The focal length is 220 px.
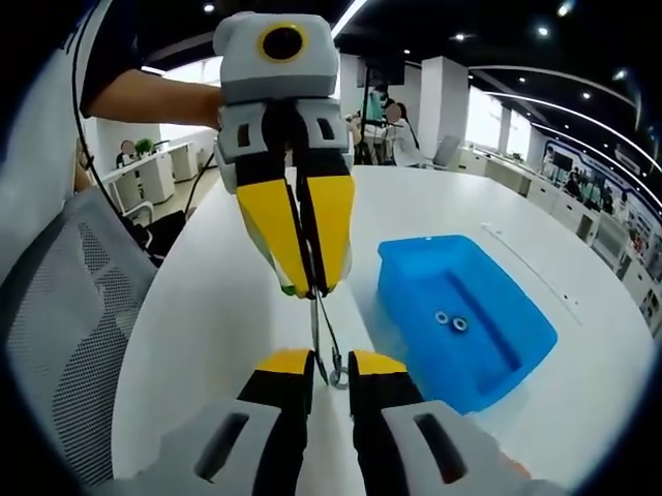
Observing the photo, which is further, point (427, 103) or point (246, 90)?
point (427, 103)

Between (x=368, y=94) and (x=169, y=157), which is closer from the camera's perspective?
(x=368, y=94)

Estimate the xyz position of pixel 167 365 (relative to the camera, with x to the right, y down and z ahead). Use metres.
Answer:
(-0.144, 0.098, 0.130)

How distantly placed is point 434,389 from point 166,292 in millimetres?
286

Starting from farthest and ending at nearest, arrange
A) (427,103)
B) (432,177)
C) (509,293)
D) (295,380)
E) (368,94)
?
(427,103)
(368,94)
(432,177)
(509,293)
(295,380)

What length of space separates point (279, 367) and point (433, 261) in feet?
0.672

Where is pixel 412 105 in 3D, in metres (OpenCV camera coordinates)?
(1.622, -3.010, 3.532)

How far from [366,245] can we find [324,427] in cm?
22.9

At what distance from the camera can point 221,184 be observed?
0.522 metres

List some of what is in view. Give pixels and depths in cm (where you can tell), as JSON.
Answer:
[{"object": "shallow blue plastic container", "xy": [407, 309], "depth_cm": 16.6}, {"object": "thin metal tweezers", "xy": [317, 335]}, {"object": "white table", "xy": [217, 309], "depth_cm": 19.2}]

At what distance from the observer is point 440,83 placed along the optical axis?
266.9cm

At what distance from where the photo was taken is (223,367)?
0.143 meters

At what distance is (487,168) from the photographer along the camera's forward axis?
2230 mm

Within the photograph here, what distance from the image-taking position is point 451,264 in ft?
0.777

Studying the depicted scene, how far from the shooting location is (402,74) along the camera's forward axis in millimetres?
1221

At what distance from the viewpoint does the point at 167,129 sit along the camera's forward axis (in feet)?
9.700

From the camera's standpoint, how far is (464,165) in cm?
270.8

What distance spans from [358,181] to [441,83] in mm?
3988
